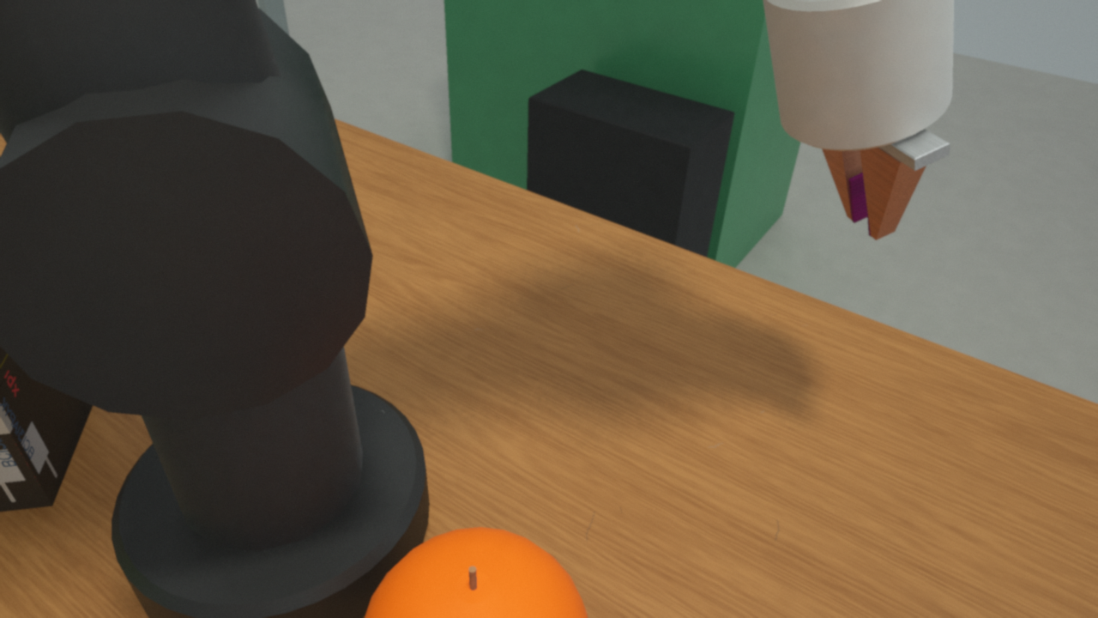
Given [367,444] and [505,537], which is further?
[367,444]

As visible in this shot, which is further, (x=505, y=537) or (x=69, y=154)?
(x=505, y=537)

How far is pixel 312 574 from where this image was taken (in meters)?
0.301

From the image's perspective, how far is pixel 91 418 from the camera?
0.408m

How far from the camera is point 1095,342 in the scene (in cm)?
198.6

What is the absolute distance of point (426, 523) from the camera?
0.354m

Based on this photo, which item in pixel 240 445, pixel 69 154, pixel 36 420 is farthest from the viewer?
pixel 36 420

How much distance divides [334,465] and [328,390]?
0.038 meters

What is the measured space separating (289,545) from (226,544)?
0.025 meters

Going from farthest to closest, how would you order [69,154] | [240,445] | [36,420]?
[36,420]
[240,445]
[69,154]

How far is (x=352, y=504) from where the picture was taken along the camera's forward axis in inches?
12.90

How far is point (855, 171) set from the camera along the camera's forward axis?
356mm

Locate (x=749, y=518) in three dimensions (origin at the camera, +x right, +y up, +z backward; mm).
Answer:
(97, -102, -371)

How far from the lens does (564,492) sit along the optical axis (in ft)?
1.247

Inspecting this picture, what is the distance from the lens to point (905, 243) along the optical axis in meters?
2.334

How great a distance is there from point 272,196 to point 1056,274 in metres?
2.554

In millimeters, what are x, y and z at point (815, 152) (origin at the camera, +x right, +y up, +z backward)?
(979, 575, -2807)

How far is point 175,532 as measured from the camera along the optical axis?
31.4 centimetres

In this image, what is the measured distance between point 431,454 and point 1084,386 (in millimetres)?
1992

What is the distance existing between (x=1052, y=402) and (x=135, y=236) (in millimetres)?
473

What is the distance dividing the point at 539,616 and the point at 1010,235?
260.5 centimetres

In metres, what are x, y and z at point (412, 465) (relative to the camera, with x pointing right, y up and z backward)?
(-0.062, -0.071, -0.345)

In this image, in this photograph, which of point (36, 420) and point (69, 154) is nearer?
point (69, 154)
